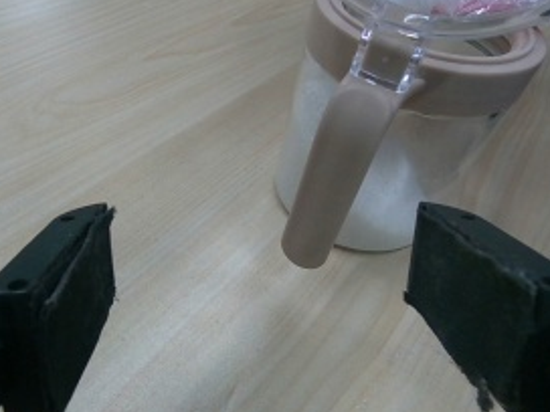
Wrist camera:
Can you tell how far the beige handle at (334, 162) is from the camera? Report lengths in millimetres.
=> about 132 mm
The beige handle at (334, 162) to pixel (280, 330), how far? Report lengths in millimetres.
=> about 73 mm
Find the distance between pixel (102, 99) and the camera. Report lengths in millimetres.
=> about 244 mm
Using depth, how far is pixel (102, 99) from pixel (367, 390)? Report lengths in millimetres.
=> about 202 mm
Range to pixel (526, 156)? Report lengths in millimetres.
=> about 278 mm
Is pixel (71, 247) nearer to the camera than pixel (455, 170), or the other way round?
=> pixel (71, 247)
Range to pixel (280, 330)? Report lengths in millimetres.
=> about 170 mm
